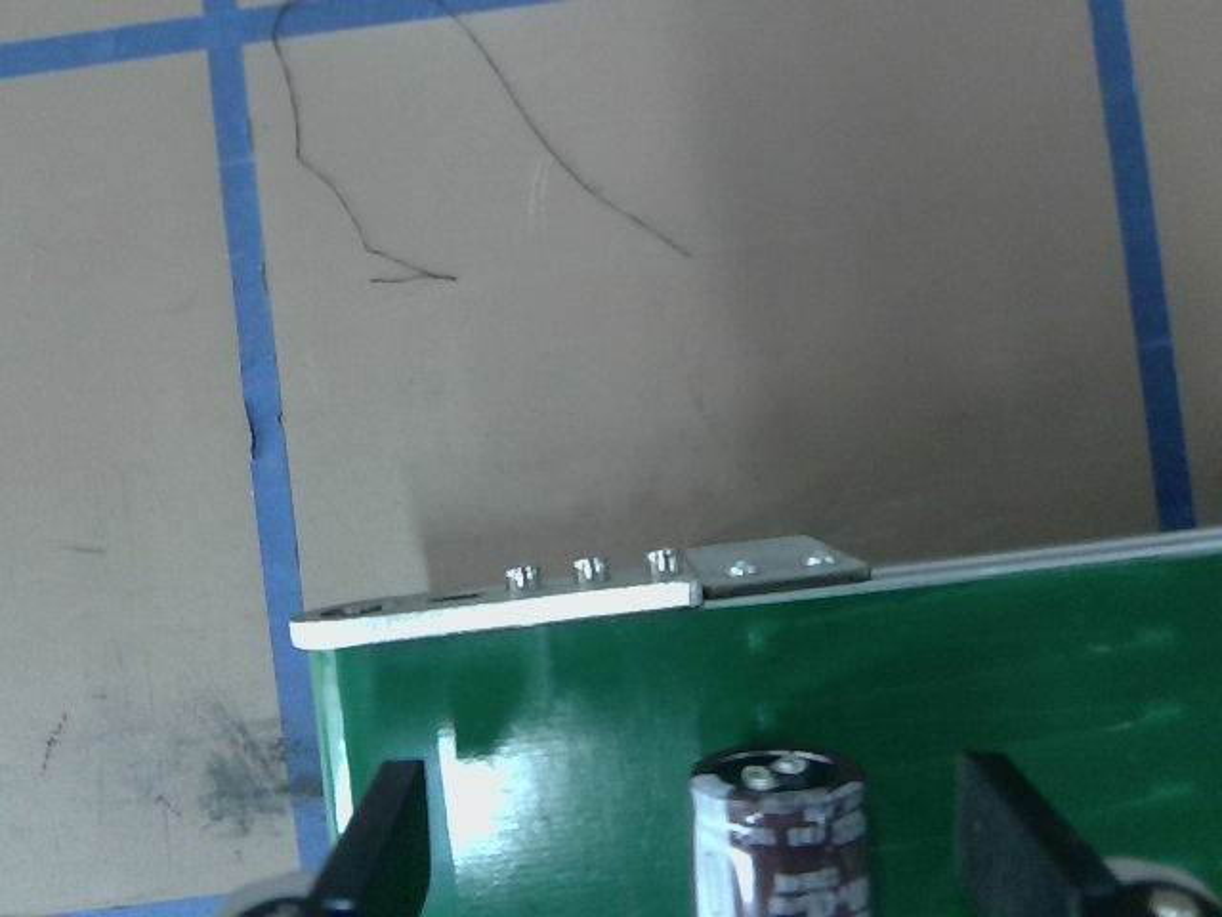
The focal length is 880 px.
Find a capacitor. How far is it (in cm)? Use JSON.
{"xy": [781, 835], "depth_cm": 16.1}
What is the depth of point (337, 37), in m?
0.245
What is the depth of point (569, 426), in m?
0.243
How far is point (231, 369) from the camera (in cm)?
24.5
